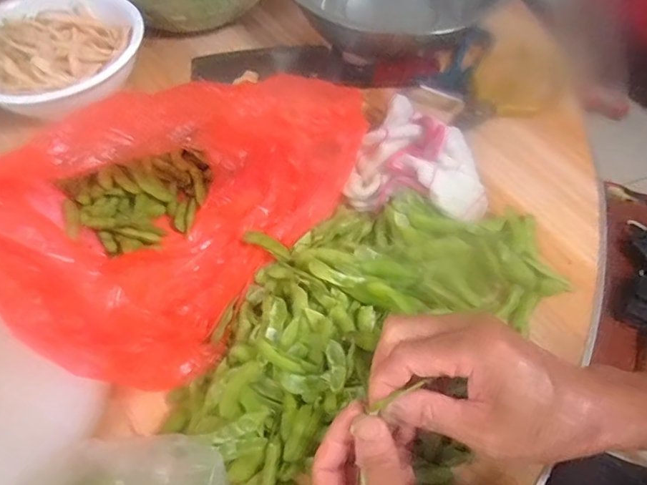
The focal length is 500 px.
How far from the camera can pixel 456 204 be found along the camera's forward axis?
44.4 cm

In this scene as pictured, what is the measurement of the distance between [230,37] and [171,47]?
0.245 ft

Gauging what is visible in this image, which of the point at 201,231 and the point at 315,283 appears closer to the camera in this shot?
the point at 315,283

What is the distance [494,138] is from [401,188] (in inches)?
5.36

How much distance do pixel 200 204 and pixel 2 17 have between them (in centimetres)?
32.2

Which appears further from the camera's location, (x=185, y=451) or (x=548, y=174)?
(x=548, y=174)

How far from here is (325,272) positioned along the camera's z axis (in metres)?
0.399

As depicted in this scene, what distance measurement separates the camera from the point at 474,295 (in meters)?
0.420

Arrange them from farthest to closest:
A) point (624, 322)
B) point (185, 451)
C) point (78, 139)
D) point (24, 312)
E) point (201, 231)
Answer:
point (624, 322)
point (201, 231)
point (78, 139)
point (185, 451)
point (24, 312)

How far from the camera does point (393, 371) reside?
0.976ft

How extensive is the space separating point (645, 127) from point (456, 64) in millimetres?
1172

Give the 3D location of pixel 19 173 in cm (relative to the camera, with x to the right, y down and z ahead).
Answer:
(-19.9, -4.5, 32.1)

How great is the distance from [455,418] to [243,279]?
0.203m

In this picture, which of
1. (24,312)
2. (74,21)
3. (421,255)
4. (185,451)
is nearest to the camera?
(24,312)

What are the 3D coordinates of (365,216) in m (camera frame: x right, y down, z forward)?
(0.039, -0.024, 0.474)

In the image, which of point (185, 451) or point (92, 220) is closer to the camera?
point (185, 451)

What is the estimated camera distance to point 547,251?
462mm

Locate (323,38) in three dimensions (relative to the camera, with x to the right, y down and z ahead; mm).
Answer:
(0, -248, 613)

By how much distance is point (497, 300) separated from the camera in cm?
43.3

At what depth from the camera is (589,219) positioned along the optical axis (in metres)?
0.481

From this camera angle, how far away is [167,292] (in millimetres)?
431

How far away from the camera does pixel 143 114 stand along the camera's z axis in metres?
0.397

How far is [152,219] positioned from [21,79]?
0.666ft
